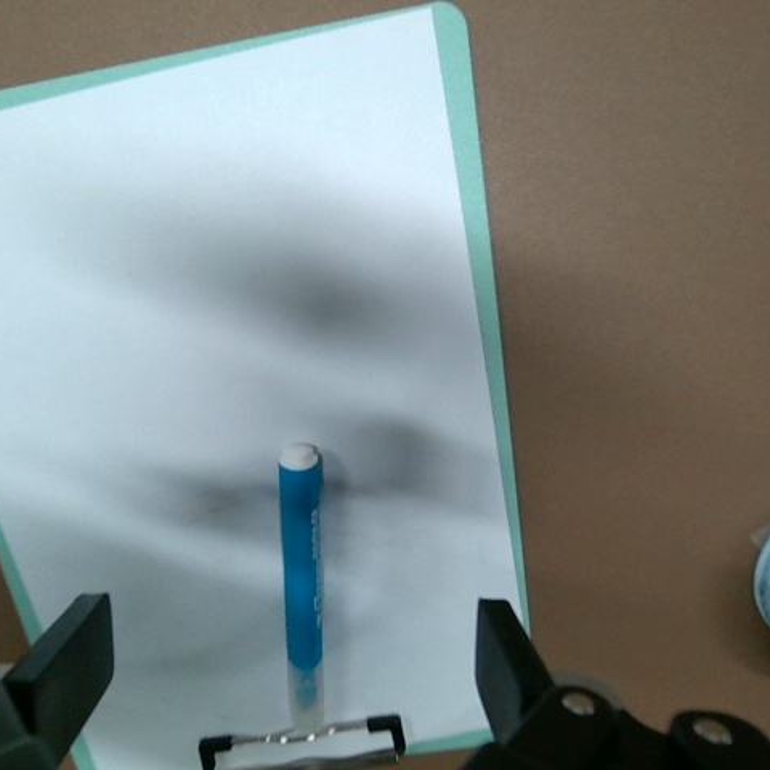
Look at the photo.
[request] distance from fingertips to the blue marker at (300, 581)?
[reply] ~89 millimetres
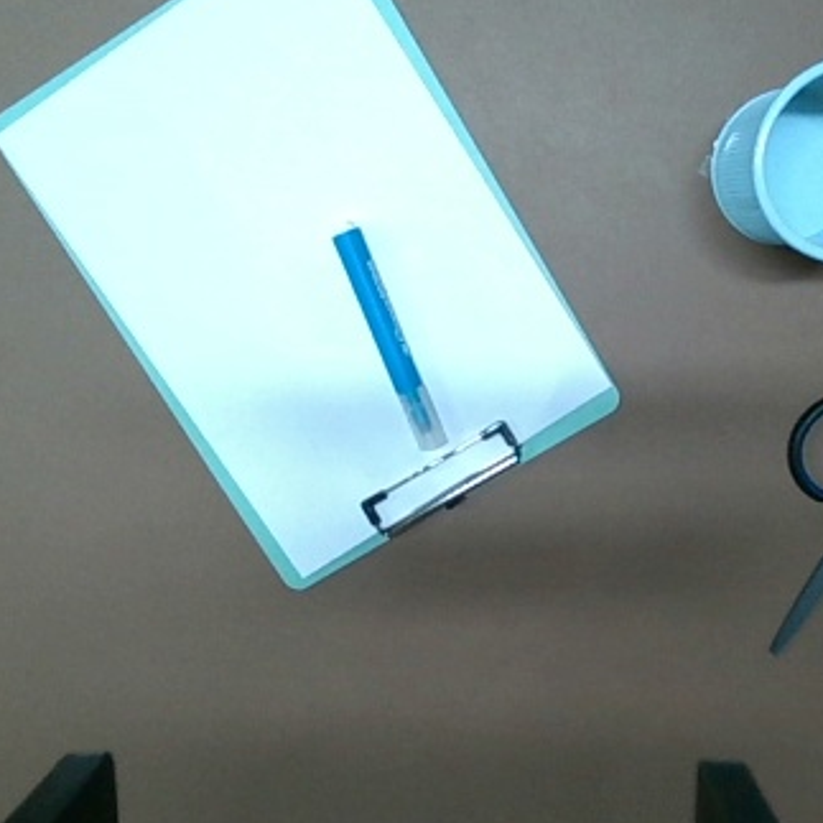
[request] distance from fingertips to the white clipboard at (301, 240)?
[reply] ~417 millimetres
